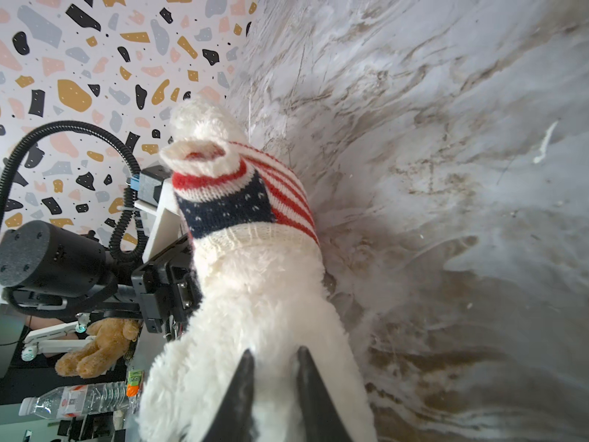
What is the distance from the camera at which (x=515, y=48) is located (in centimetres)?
13.8

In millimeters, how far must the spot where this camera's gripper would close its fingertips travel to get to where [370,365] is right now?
90

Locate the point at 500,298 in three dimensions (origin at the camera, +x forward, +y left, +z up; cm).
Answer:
(11.9, -9.1, -3.2)

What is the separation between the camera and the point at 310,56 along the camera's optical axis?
310mm

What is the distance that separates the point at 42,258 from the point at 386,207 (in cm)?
28.0

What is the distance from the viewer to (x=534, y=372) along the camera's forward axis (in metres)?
0.11

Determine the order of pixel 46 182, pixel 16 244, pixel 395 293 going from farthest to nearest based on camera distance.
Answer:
1. pixel 46 182
2. pixel 16 244
3. pixel 395 293

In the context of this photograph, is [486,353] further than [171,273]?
No

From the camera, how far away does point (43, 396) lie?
1.795 ft

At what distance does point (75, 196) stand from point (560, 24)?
2.672 feet

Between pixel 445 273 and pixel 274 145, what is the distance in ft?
0.82

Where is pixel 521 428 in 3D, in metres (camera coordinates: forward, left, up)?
(0.106, -0.088, -0.076)

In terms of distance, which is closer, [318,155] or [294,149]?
[318,155]

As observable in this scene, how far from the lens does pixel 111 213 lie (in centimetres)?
63.1

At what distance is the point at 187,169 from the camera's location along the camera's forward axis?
125 mm

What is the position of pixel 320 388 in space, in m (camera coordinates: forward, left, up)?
(0.073, -0.007, -0.045)

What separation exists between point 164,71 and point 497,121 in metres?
0.68

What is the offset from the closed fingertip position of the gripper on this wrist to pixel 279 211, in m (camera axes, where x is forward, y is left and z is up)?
(0.037, 0.000, 0.054)

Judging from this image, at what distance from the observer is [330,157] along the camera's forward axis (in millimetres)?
234

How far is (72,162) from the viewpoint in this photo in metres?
0.56

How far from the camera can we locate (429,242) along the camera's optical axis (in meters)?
0.15

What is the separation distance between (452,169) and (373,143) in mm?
64

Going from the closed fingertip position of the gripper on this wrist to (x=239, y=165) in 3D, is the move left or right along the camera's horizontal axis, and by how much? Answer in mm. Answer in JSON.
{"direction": "left", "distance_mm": 22}

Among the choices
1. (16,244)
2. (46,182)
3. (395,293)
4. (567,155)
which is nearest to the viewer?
(567,155)

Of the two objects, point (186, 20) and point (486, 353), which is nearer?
point (486, 353)

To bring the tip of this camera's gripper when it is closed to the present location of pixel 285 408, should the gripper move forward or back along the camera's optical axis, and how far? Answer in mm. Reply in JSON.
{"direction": "back", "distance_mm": 20}

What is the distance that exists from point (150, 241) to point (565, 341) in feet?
0.96
